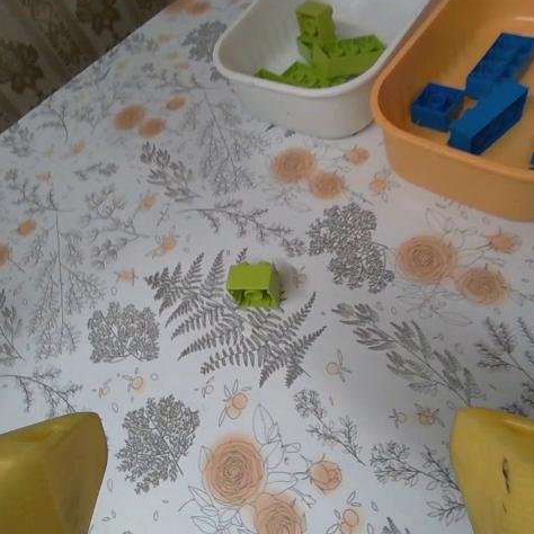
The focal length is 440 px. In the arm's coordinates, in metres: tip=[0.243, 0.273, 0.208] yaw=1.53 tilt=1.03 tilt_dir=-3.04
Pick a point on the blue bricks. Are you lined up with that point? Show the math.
Blue bricks: pixel (490, 110)
Where the gripper would land if lowered vertically: (356, 503)
Gap right in the picture ≈ 0.132 m
Gap up in the picture ≈ 0.251 m
Picture right, in the arm's axes = (cos(yaw), sin(yaw)) = (cos(1.53), sin(1.53)) = (0.041, 0.999)
Picture up, in the arm's axes = (-sin(yaw), cos(yaw)) = (-0.999, 0.041)
Move = gap right * picture right + gap up * picture up = 0.132 * (0.041, 0.999) + 0.251 * (-0.999, 0.041) = (-0.245, 0.142) m
New position = tip + move = (0.243, 0.273) + (-0.245, 0.142) = (-0.002, 0.415) m
Length of the move = sqrt((-0.245)^2 + 0.142^2) = 0.283 m
Lined up (within 0.02 m)? 0.283 >= 0.02, so no
